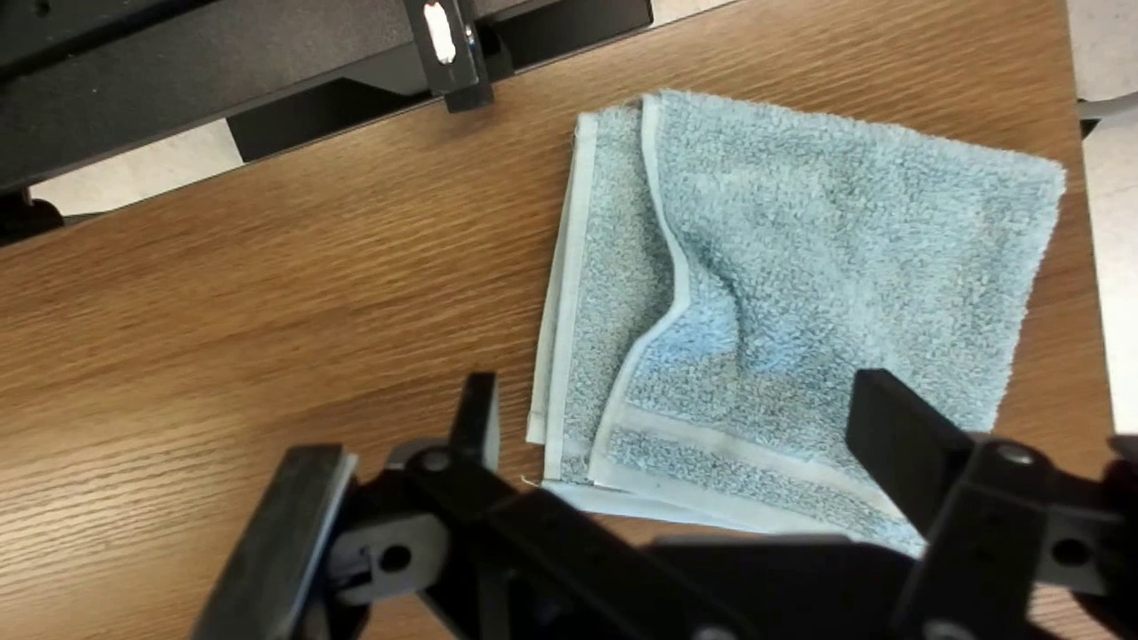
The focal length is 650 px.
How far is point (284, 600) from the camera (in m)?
0.080
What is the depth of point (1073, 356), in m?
0.271
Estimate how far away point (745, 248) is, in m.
0.248
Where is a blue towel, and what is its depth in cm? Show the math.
Location: (862, 240)
Opposite edges: (549, 286), (1012, 362)
Size in pixels = √((1012 − 549)² + (362 − 286)²) = 469 px
True size ≈ 18.2 cm
Depth = focal length × true size / size in pixels = 650 × 18.2 / 469 = 25.2 cm
